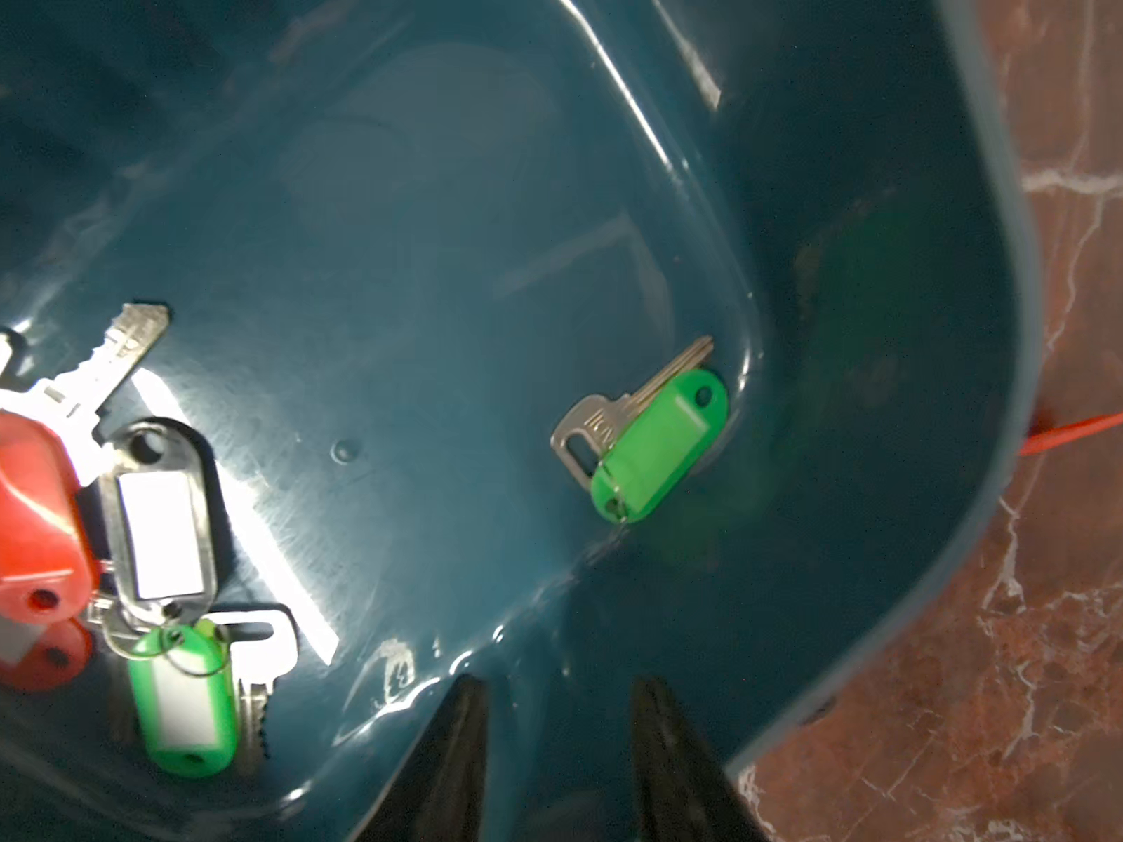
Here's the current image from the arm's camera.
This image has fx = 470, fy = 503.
1. real length of the white tag seen at (158,498), in cm? Leave out the unit.
3.1
2. How far does the green-tagged key seen at (181,682) sit from the silver key seen at (597,419), in cm? Leave out the unit.
12.9
